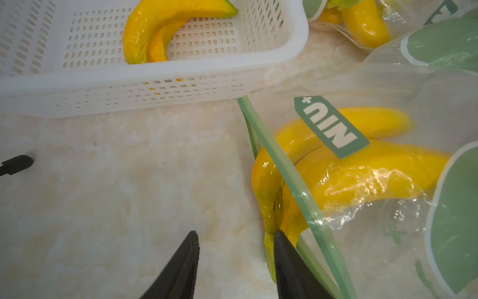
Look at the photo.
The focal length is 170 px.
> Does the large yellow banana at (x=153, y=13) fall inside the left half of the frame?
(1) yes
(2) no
(1)
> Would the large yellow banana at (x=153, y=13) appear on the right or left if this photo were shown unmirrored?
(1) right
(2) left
(2)
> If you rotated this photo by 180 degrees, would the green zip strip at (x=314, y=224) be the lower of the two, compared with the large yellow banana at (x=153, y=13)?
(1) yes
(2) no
(2)
